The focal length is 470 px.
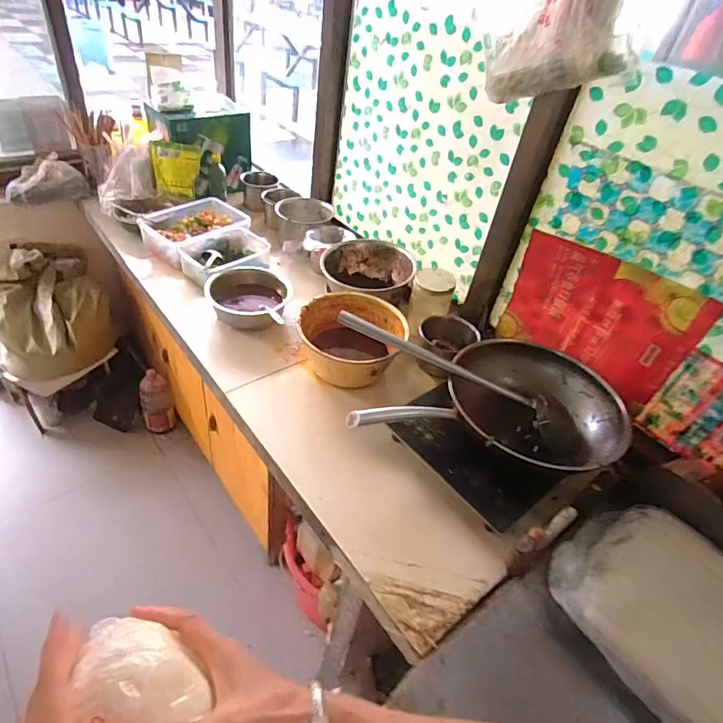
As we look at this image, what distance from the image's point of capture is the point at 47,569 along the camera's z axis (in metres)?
1.516

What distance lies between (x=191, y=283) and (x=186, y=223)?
26.9 cm

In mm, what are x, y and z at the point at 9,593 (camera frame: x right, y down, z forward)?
(-1125, 738, 1447)

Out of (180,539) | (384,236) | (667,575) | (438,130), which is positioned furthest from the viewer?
(180,539)

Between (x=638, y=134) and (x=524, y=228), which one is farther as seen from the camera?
(x=524, y=228)

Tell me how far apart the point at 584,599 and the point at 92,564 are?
5.066 ft

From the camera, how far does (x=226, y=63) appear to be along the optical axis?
5.961 feet

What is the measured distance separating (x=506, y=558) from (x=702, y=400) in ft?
1.613

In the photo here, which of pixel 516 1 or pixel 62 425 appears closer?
pixel 516 1

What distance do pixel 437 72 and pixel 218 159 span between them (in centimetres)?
87.3

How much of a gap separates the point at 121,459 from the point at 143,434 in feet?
0.402

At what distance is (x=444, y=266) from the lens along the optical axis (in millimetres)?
1284

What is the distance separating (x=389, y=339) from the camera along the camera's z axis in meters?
0.942

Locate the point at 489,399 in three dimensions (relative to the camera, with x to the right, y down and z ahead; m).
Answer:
(0.258, 0.076, 0.963)

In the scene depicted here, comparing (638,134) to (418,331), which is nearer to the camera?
(638,134)

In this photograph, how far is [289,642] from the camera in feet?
4.576

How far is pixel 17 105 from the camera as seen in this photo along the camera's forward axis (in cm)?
155.5

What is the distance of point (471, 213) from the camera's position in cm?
114.7

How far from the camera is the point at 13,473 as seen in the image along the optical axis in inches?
68.52

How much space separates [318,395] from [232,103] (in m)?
1.379

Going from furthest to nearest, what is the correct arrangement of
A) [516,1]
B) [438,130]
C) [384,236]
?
[384,236], [438,130], [516,1]

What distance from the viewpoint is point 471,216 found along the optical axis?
45.31 inches

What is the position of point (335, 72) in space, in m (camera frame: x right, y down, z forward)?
(-0.076, -0.837, 1.334)
